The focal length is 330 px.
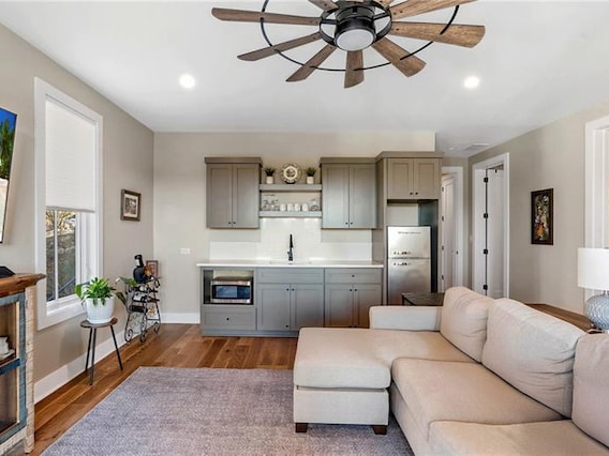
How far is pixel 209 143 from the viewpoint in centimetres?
491

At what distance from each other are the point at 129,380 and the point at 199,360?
2.28 feet

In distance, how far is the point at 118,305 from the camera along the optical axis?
4005 mm

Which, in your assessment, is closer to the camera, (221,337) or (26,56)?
(26,56)

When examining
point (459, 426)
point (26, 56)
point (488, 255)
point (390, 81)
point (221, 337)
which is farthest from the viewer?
point (488, 255)

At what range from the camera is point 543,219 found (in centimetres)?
443

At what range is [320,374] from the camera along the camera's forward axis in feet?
7.01

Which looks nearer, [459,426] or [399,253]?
[459,426]

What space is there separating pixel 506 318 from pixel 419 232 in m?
2.40

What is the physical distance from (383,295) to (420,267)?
0.63m

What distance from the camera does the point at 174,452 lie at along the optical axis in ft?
6.74

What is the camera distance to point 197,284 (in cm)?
488

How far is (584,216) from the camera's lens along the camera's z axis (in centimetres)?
377

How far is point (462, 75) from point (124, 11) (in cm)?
284

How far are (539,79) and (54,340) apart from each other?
5015 millimetres

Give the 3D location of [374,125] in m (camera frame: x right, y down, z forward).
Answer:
(0.97, -1.41, 4.59)

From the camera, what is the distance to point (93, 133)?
3507 millimetres

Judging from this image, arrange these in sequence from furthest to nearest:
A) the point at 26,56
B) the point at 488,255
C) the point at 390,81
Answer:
1. the point at 488,255
2. the point at 390,81
3. the point at 26,56

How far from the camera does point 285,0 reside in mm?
2164

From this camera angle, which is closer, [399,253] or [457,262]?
[399,253]

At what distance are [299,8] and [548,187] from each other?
156 inches

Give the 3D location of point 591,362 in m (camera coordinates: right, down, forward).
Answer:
(1.26, 0.59, 1.46)

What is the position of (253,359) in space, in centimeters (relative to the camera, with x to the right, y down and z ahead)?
(-55, 141, 357)
